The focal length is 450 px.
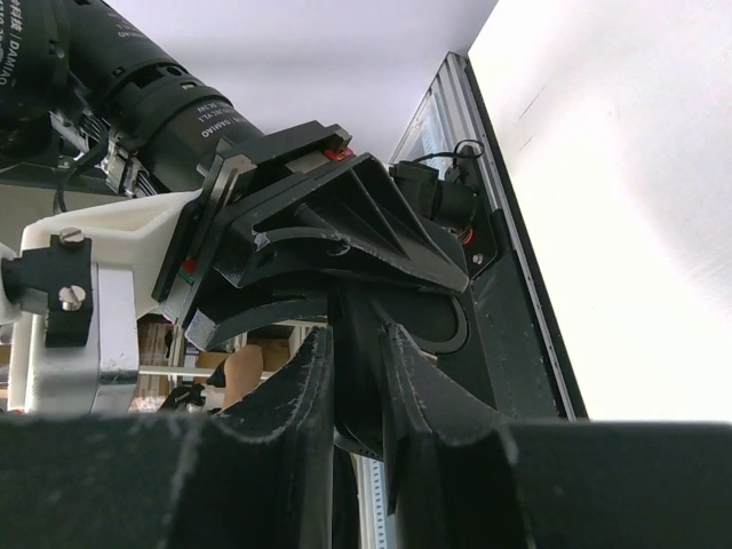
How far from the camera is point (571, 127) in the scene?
1.502 ft

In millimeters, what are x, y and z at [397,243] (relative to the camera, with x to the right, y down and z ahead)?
(14, -16, 205)

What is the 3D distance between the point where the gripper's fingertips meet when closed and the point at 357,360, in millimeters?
16

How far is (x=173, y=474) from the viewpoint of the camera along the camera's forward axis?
0.101ft

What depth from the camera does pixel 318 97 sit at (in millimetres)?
797

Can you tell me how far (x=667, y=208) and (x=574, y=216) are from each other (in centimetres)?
9.8

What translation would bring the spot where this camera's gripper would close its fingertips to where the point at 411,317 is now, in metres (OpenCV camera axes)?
(0.021, 0.000, 0.050)

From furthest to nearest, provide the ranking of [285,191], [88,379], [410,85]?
[410,85], [285,191], [88,379]

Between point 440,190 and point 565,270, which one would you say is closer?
point 565,270

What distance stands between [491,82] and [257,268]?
57.5 cm

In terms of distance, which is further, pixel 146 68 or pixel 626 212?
pixel 626 212

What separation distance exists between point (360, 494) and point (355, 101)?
0.747 metres

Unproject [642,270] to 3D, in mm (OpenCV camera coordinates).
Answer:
(224, -6, 361)

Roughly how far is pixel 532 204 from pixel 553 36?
19.3cm

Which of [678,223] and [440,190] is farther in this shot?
[440,190]

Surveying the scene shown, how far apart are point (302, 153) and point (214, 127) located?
37 millimetres

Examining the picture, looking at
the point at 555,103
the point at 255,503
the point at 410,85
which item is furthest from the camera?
the point at 410,85

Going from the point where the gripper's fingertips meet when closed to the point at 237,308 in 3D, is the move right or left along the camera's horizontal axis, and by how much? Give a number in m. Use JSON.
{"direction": "left", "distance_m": 0.049}

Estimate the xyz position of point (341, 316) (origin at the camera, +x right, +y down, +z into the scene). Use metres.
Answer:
(-0.011, 0.015, 0.179)

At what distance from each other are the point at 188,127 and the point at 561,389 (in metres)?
0.402

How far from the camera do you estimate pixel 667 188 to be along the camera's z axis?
34.9cm

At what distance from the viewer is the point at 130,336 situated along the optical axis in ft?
0.392

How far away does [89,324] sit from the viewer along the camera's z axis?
0.359ft

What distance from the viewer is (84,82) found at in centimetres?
17.2

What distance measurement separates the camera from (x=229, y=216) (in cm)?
14.3

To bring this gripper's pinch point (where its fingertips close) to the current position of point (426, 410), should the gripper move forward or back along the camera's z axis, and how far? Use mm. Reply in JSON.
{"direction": "back", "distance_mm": 73}

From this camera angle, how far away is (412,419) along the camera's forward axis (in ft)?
0.231
